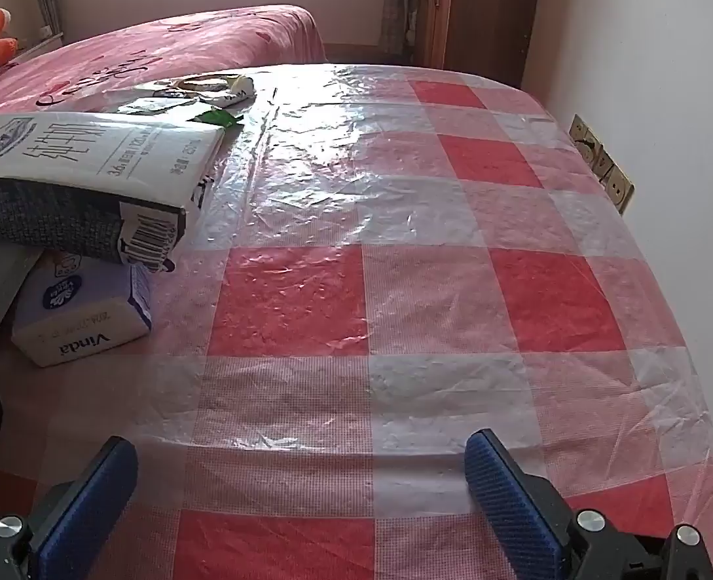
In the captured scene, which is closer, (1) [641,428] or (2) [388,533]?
(2) [388,533]

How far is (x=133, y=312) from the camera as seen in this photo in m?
0.127

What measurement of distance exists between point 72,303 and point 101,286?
0.012 meters

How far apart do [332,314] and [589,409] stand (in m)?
0.105

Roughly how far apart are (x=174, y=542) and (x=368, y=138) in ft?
0.770

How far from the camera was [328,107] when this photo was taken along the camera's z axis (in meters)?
0.276

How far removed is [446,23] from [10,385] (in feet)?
5.112

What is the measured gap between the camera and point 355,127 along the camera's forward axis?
0.833 feet

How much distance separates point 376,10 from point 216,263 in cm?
247.6

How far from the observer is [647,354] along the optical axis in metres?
0.145

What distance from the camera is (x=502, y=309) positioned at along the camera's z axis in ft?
0.512

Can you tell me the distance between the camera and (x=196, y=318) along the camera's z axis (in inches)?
5.75

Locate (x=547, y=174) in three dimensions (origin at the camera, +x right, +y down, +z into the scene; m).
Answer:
(0.124, -0.076, 0.233)

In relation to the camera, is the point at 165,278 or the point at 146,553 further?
the point at 165,278

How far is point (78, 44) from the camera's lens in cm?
120.9

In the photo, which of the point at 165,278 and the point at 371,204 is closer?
the point at 165,278

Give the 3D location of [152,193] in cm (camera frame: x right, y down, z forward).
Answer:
(-6.3, -3.2, 11.2)

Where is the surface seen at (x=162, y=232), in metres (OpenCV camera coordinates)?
(-0.062, -0.020, 0.119)

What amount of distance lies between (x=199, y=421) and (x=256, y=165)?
0.152 m

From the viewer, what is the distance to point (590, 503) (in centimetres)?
10.4

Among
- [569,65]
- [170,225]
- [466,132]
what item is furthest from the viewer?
[569,65]

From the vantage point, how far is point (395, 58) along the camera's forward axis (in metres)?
2.097

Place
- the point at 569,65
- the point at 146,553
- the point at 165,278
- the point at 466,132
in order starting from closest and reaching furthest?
the point at 146,553
the point at 165,278
the point at 466,132
the point at 569,65
